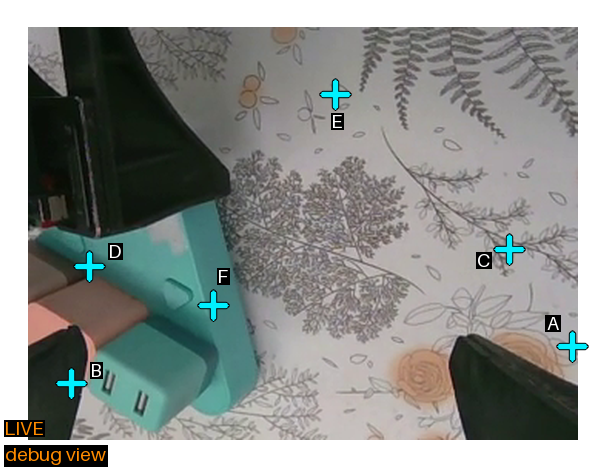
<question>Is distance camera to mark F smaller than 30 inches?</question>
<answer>Yes</answer>
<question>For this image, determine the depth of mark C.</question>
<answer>About 11.0 inches.</answer>
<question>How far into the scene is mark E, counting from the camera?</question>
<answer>It's about 11.8 inches away.</answer>
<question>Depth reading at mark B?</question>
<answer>Close to 5.4 inches.</answer>
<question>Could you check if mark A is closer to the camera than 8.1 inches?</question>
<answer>No</answer>
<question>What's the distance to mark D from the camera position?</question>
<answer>Estimated at 12.1 inches.</answer>
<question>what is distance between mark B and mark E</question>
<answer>Straight line: 8.1 inches.</answer>
